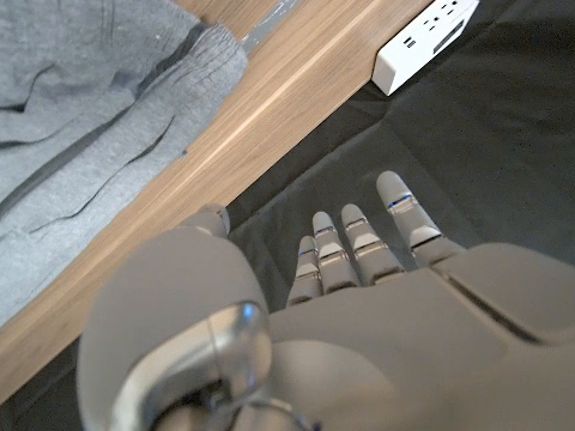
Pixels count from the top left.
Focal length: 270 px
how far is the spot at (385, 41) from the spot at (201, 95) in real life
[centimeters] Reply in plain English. Just about 36.6 cm.
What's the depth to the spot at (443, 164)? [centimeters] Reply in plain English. Close to 47.1 cm.
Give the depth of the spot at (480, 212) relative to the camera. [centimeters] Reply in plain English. About 44.8 cm from the camera.
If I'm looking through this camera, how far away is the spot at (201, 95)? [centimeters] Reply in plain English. Roughly 20.8 cm from the viewpoint.
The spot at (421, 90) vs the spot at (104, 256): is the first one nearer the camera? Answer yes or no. no
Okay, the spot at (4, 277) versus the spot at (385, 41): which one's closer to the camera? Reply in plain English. The spot at (4, 277) is closer to the camera.
